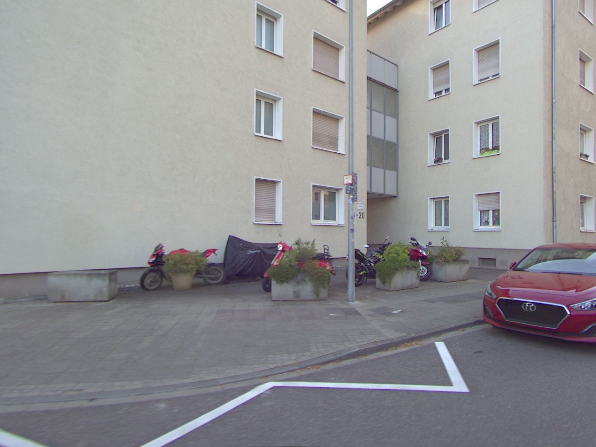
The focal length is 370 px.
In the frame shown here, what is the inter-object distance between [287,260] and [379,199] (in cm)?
1362

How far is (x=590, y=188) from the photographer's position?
17.2m

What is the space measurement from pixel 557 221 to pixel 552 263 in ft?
31.1

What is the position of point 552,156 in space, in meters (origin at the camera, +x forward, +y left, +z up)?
(14.83, -10.24, 2.58)

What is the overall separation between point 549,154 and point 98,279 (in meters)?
16.2

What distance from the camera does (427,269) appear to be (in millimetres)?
11288

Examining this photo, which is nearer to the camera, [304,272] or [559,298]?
[559,298]

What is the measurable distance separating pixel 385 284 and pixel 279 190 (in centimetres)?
495

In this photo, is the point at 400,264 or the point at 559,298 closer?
the point at 559,298

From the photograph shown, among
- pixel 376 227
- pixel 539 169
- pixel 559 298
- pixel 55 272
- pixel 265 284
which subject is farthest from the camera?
pixel 376 227

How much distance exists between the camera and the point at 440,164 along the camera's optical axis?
17.5m

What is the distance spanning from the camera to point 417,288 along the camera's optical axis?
948 cm

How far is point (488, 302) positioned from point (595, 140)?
17.1 m

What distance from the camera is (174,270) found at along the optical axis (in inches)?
307

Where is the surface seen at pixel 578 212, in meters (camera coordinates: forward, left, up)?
(17.63, -13.41, 0.51)

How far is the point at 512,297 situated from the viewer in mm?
5633

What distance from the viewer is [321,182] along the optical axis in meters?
13.8

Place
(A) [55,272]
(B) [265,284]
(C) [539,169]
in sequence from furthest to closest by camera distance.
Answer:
(C) [539,169], (B) [265,284], (A) [55,272]

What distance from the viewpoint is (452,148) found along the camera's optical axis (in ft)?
56.1

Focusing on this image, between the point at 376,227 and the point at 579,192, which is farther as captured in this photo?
the point at 376,227

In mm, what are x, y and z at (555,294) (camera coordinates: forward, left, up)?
(5105, -3581, -951)

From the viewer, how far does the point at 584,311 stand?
4995mm

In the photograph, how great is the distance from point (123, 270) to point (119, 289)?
627 mm
